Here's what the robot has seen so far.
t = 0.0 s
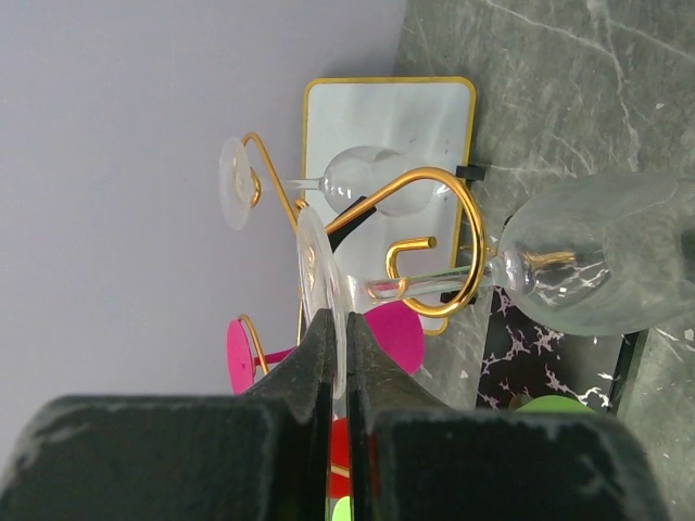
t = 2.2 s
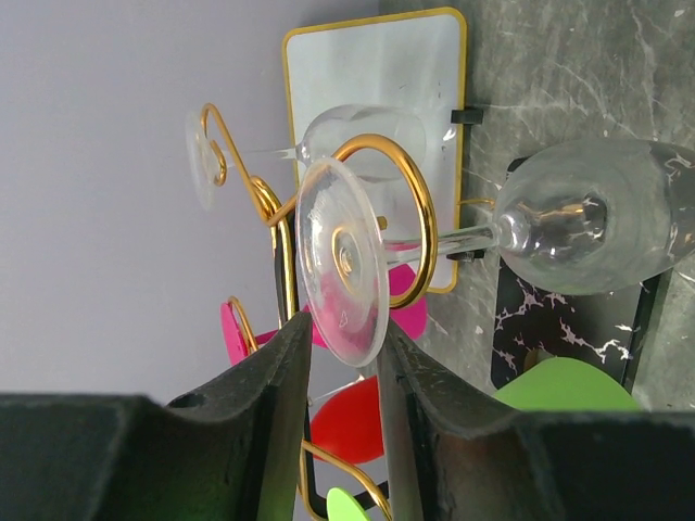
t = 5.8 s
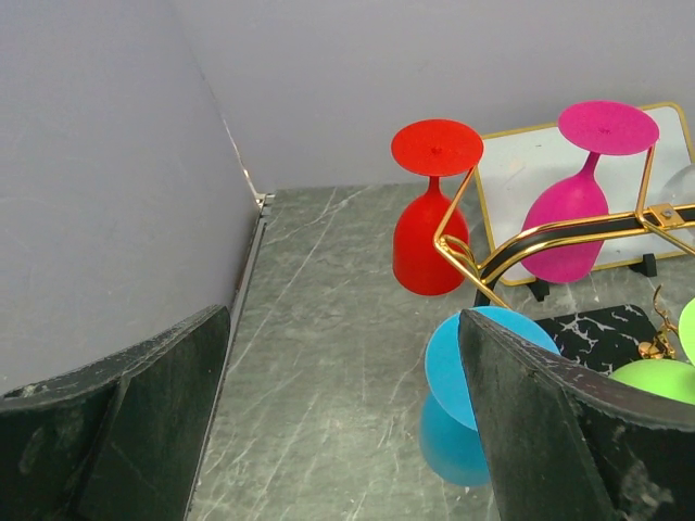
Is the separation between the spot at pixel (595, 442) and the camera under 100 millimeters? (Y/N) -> Y
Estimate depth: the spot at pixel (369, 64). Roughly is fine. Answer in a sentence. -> The range from the camera to the spot at pixel (369, 64) is 596 millimeters.
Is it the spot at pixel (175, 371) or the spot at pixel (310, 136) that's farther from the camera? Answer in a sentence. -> Seen from the camera, of the spot at pixel (175, 371) and the spot at pixel (310, 136) the further one is the spot at pixel (310, 136).
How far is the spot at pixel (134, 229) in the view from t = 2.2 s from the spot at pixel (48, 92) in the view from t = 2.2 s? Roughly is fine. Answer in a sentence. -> A straight line from the spot at pixel (134, 229) in the view from t = 2.2 s to the spot at pixel (48, 92) in the view from t = 2.2 s would be 171 millimeters long.
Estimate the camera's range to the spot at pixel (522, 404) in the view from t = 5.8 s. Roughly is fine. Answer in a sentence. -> Relative to the camera, the spot at pixel (522, 404) in the view from t = 5.8 s sits at a depth of 93 millimeters.
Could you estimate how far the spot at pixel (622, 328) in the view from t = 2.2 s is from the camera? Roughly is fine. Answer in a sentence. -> Along the camera's viewing axis, the spot at pixel (622, 328) in the view from t = 2.2 s is 337 millimeters out.
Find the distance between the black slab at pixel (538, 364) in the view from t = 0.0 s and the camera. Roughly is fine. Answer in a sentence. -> Measured from the camera, the black slab at pixel (538, 364) in the view from t = 0.0 s is 420 millimeters away.
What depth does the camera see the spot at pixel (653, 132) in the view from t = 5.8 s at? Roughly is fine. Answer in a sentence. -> Measured from the camera, the spot at pixel (653, 132) in the view from t = 5.8 s is 334 millimeters away.
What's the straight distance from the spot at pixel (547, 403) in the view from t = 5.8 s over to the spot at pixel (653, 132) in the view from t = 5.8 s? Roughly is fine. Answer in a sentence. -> Measured point to point, the spot at pixel (547, 403) in the view from t = 5.8 s and the spot at pixel (653, 132) in the view from t = 5.8 s are 351 millimeters apart.
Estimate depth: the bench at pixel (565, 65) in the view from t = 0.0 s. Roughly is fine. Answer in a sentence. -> From where the picture was taken, the bench at pixel (565, 65) in the view from t = 0.0 s is about 384 millimeters away.
